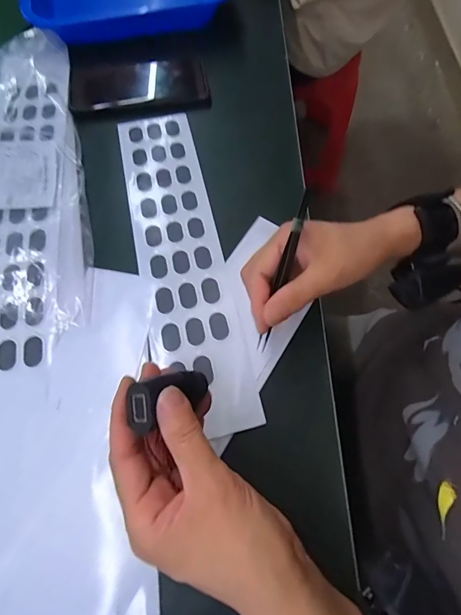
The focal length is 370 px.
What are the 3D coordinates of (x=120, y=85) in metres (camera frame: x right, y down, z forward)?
(-0.132, -0.268, 0.411)

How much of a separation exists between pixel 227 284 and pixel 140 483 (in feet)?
0.581

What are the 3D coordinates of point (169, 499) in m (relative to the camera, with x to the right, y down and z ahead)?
(-0.034, 0.105, 0.217)

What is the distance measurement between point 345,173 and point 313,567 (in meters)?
1.301

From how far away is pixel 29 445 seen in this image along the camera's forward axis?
0.964ft

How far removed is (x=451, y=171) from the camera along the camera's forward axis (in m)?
1.333

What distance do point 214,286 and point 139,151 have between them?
0.183m

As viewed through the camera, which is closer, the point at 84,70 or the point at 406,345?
the point at 406,345

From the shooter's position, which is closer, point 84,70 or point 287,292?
point 287,292

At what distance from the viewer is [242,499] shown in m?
0.206

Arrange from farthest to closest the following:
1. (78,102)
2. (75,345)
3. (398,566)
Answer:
(78,102)
(75,345)
(398,566)

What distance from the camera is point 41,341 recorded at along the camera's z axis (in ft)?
1.031

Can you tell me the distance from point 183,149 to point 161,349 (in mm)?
224

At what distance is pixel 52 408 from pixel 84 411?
25 millimetres

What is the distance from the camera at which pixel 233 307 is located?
1.091 feet

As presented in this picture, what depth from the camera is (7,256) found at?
330 millimetres

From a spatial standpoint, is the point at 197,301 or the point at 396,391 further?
the point at 396,391

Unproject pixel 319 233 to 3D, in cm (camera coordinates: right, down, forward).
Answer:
(6.9, -5.8, 28.1)

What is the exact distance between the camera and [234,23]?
0.464 m

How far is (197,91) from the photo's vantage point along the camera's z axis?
0.406m

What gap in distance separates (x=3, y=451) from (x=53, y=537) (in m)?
0.073

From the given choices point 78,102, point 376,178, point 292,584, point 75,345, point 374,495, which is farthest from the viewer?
point 376,178

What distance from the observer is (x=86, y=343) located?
31.8cm
